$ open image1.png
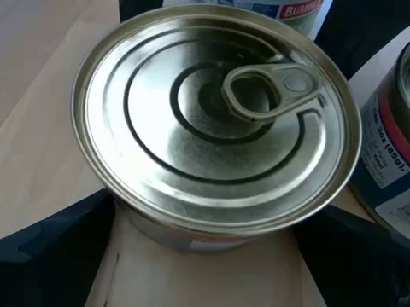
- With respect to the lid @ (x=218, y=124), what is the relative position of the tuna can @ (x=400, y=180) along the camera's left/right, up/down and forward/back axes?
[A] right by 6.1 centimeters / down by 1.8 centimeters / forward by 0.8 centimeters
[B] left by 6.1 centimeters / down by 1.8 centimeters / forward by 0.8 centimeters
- A
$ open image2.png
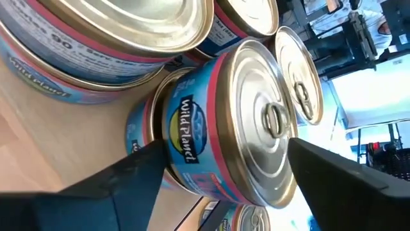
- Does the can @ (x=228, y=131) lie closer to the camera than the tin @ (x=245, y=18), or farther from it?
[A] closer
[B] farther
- A
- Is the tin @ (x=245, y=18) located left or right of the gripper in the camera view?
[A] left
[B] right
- B
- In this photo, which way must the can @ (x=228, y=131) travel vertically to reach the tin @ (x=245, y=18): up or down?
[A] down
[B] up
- B
